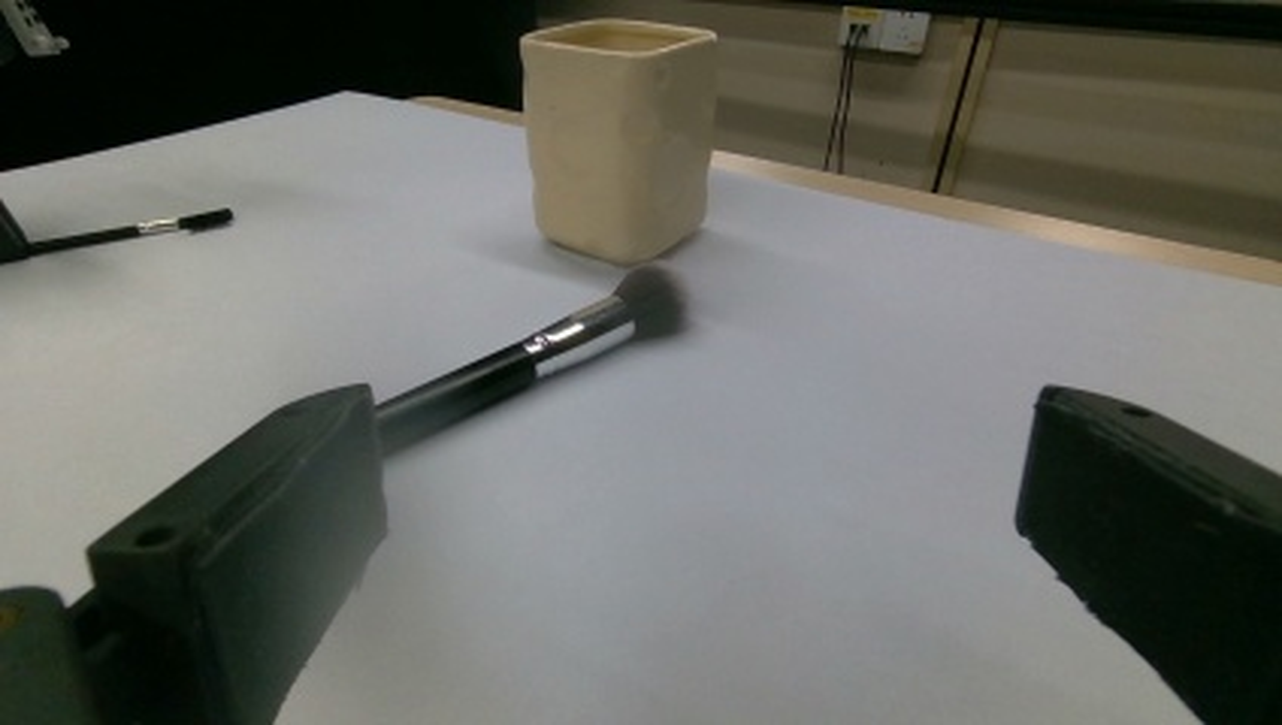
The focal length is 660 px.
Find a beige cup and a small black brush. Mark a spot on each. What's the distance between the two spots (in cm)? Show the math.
Beige cup: at (621, 74), depth ~ 29.1 cm
Small black brush: at (639, 312), depth ~ 28.7 cm
Offset across the image ~ 10.7 cm
Depth offset = 29.1 - 28.7 = 0.4 cm
Distance = sqrt(offset across the image**2 + depth offset**2) = sqrt(10.7**2 + 0.4**2) = 10.7 cm
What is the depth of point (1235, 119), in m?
1.13
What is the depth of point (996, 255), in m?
0.37
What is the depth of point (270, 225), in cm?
40.0
